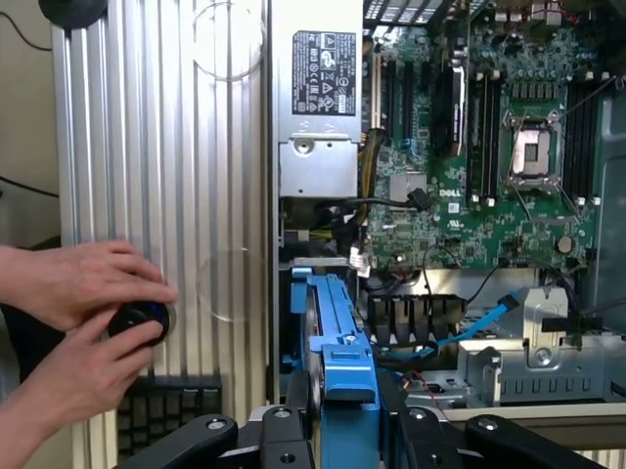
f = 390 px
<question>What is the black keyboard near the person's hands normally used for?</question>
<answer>Typing on a computer</answer>
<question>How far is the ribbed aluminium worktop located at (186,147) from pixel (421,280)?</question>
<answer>13.1 inches</answer>
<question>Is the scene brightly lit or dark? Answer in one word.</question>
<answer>Bright</answer>
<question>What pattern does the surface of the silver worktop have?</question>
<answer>Long parallel ridges</answer>
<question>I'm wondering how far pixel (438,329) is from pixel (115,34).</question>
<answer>19.5 inches</answer>
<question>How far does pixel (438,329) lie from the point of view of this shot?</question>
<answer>15.7 inches</answer>
